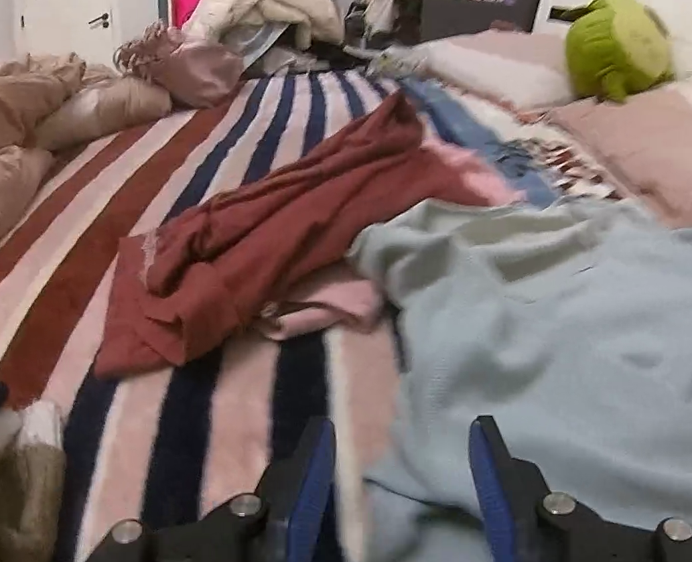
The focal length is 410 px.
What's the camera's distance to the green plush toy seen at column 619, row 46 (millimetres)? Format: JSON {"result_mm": 516}
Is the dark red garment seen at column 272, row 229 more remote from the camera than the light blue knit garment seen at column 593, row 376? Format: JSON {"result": true}
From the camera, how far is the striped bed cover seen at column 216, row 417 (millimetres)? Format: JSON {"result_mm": 207}
